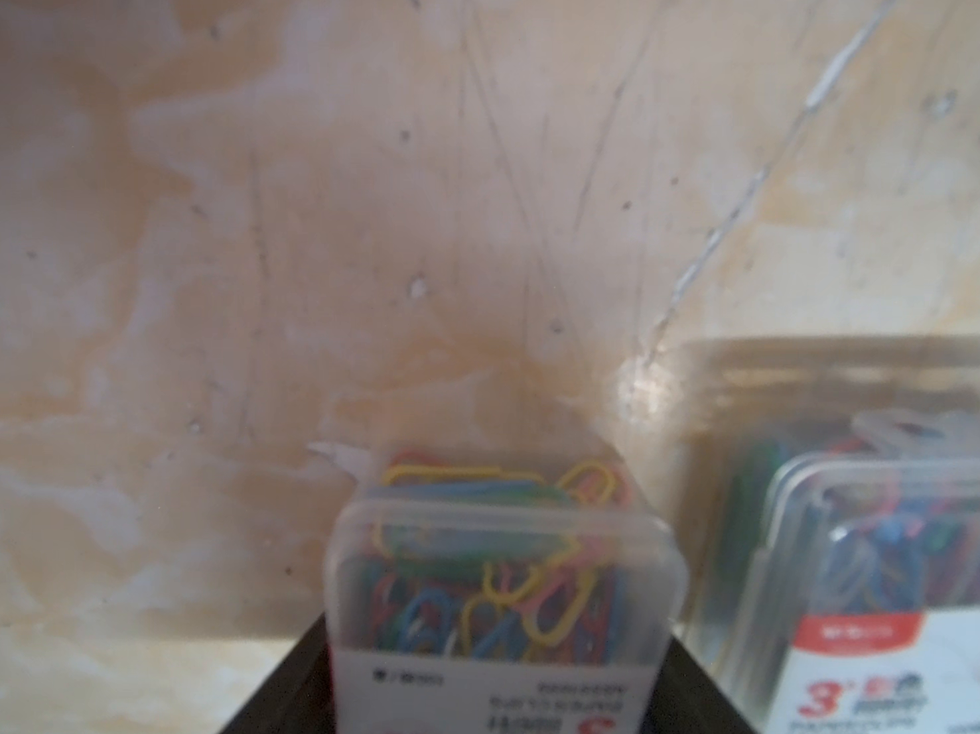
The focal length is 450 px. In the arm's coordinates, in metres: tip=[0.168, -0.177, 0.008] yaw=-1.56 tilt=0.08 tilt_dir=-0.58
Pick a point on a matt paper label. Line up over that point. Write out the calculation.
Matt paper label: pixel (939, 677)
Going straight down, the gripper lands at: (484, 609)
Gap right in the image ~ 0.072 m
Gap up in the image ~ 0.013 m (measured in the arm's xy plane; from this camera angle, the point appears below the landing spot)
Image right, in the arm's axes = (cos(yaw), sin(yaw)) = (cos(-1.56), sin(-1.56)) = (0.011, -1.000)
Image up, in the arm's axes = (-sin(yaw), cos(yaw)) = (1.000, 0.011)
Move = gap right * image right + gap up * image up = 0.072 * (0.011, -1.000) + 0.013 * (1.000, 0.011) = (0.014, -0.072) m
New position = tip + move = (0.168, -0.177) + (0.014, -0.072) = (0.182, -0.249) m
Distance to move = sqrt(0.014**2 + (-0.072)**2) = 0.073 m
Lined up already (within 0.02 m)? 0.073 >= 0.02, so no
